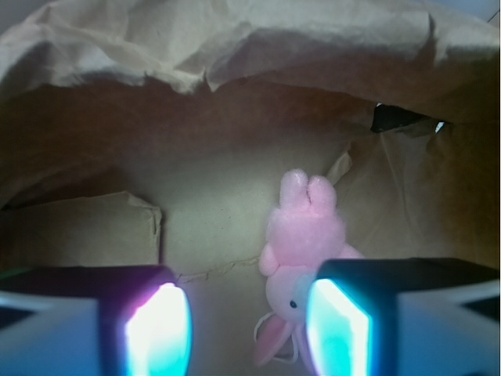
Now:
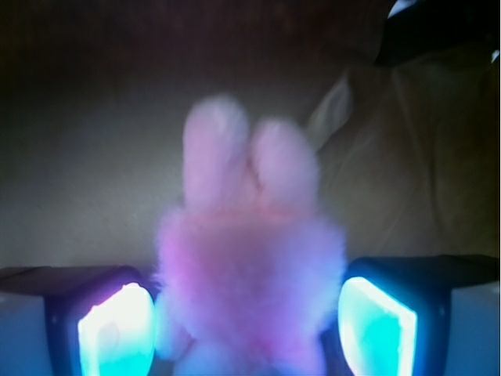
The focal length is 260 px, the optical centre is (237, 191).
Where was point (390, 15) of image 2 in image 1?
[377, 107]
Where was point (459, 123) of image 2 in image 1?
[417, 165]
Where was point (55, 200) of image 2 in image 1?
[202, 207]
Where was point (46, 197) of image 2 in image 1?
[198, 205]
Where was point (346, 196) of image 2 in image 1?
[352, 205]
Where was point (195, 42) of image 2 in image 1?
[272, 127]
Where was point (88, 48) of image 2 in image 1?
[220, 133]
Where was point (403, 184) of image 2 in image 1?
[386, 199]
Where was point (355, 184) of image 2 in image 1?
[357, 199]
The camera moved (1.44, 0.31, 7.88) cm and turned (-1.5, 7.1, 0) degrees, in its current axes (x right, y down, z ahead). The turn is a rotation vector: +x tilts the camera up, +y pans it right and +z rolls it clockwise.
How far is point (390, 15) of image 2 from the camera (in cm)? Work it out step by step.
Match in image 1: (377, 107)
Lens distortion: too large to triangulate
Estimated depth ≈ 7.7 cm
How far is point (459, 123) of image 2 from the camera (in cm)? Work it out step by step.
Match in image 1: (417, 165)
Lens distortion: too large to triangulate
Estimated depth ≈ 7.7 cm
